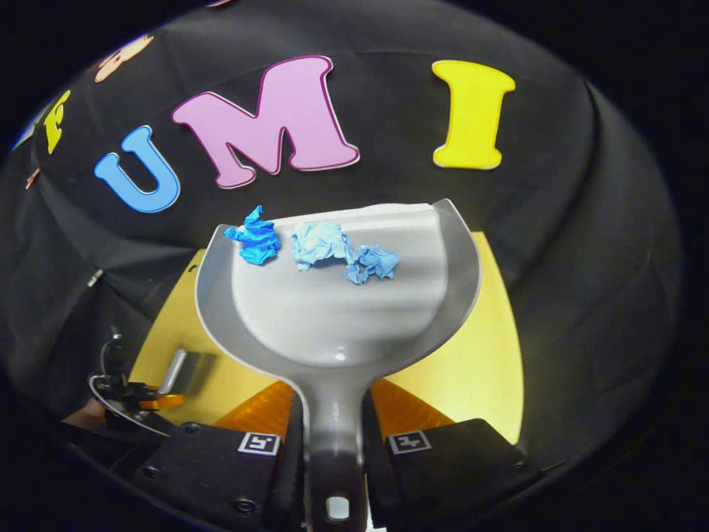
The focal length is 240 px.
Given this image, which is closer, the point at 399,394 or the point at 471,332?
the point at 399,394

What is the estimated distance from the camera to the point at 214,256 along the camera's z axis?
0.168 metres

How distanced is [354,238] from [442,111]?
0.401 meters

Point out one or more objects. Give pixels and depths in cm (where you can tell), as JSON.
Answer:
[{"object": "broom", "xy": [179, 369]}, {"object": "dustpan", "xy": [333, 318], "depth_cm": 16.3}]

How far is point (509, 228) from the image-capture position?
63.0 centimetres

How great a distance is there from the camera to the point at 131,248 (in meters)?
0.560

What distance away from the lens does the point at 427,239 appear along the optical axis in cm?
18.4

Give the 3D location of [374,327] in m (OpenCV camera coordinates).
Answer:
(0.015, 0.048, 0.157)

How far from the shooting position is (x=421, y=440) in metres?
0.062

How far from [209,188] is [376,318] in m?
0.591

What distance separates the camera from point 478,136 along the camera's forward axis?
1.235ft

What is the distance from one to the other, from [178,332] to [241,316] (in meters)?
0.631

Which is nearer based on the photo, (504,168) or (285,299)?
(285,299)

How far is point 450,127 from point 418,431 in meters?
0.528

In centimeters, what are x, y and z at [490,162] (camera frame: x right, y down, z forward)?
(32.5, -27.0, 43.7)

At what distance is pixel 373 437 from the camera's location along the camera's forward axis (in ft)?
0.234

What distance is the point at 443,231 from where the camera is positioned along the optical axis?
182mm

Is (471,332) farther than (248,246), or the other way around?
(471,332)
